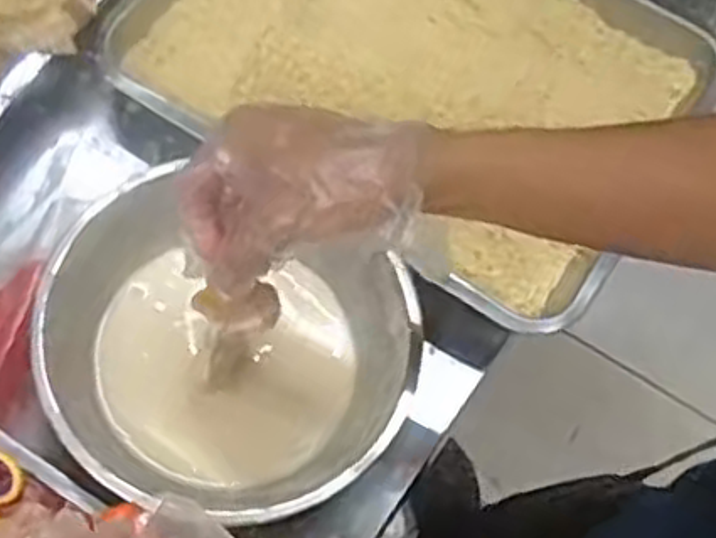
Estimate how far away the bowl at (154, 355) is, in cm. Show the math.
Opposite edges: (29, 343), (422, 343)
Actual span ≈ 25.2 cm
Span in the image = 422 − 29 = 393 px
Focal length ≈ 1000 px
Depth = focal length × actual span ÷ span in the image = 1000 × 25.2 ÷ 393 = 64.1 cm
